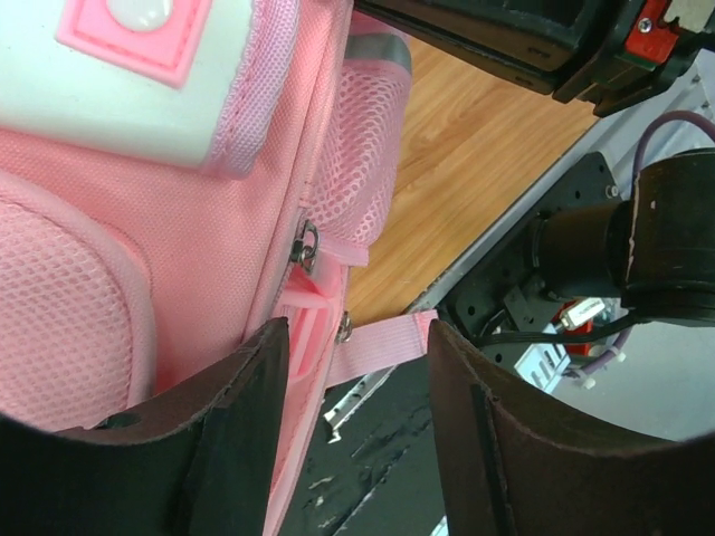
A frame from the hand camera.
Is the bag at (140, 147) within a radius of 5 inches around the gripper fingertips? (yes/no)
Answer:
yes
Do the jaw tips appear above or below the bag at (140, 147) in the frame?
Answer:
below
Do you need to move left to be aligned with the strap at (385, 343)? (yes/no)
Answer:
no
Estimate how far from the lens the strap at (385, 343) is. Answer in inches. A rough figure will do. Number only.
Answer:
11
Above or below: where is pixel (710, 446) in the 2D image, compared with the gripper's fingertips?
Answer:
below
